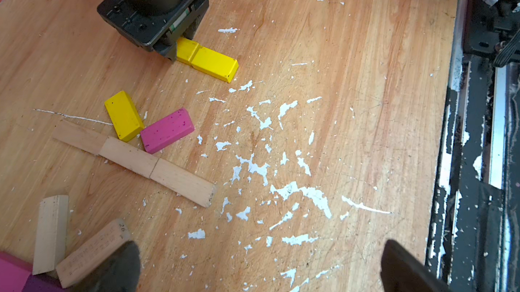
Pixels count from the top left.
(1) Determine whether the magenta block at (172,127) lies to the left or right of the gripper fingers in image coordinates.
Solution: left
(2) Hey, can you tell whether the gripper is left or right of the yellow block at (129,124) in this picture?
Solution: right
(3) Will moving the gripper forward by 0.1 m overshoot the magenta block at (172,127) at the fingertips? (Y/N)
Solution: N
